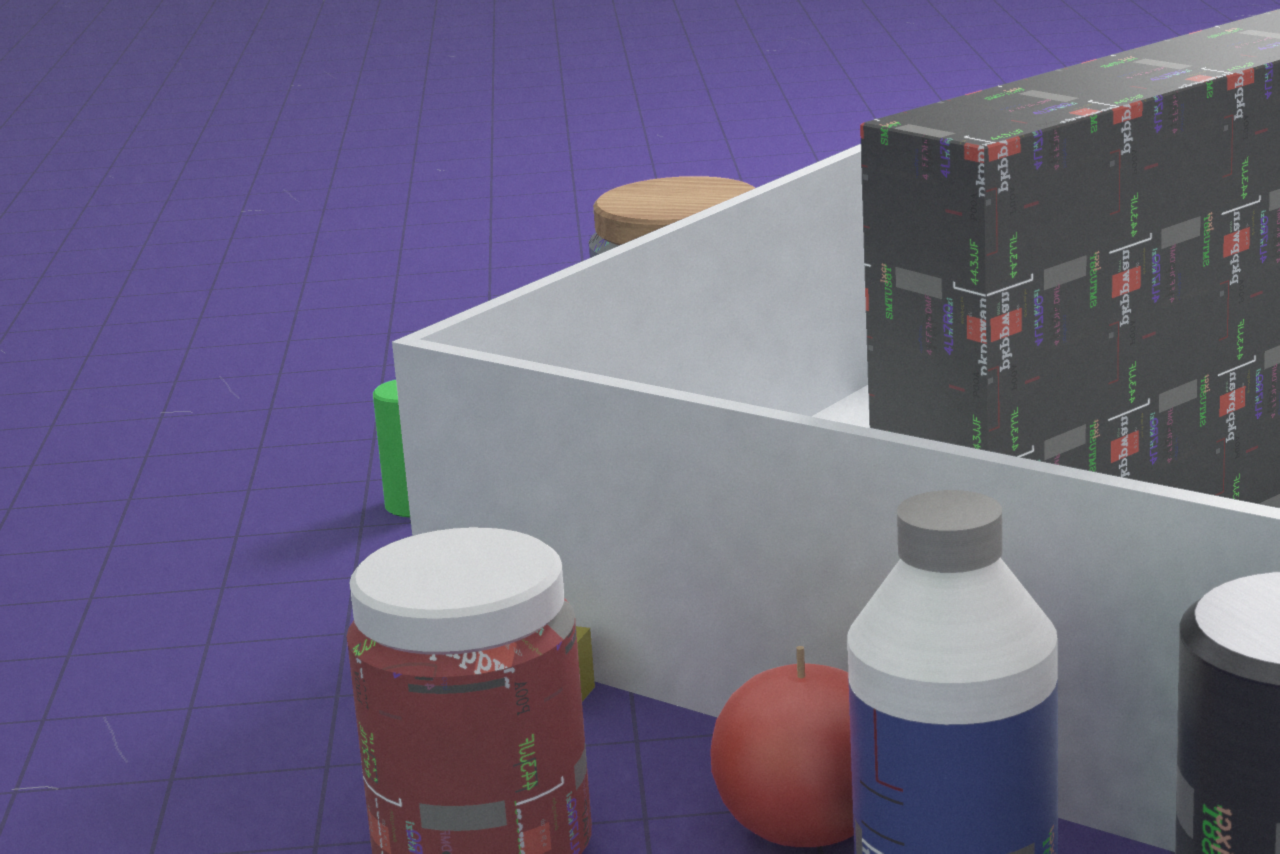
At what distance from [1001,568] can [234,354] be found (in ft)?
2.235

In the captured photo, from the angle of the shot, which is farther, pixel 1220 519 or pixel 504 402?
pixel 504 402

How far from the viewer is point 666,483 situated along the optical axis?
0.830 metres

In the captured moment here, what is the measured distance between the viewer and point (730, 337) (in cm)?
105.9

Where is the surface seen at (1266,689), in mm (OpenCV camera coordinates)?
(158, 66, 598)

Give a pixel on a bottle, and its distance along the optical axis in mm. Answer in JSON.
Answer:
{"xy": [953, 694], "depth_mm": 668}

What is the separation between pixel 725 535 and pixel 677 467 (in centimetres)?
2.9

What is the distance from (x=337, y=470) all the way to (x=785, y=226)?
0.775 ft

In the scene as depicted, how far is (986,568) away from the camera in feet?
2.221

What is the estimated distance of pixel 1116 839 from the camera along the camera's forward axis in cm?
75.6

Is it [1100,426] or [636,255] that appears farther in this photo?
[636,255]

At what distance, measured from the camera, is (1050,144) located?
2.574 feet

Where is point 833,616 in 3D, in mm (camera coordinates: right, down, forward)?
(65, 64, 803)

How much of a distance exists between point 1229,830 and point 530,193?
0.996 m

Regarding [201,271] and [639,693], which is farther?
[201,271]

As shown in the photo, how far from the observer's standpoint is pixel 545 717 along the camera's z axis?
0.729 m

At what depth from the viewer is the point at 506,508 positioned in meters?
0.884

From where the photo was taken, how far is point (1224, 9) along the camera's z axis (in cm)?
197.1
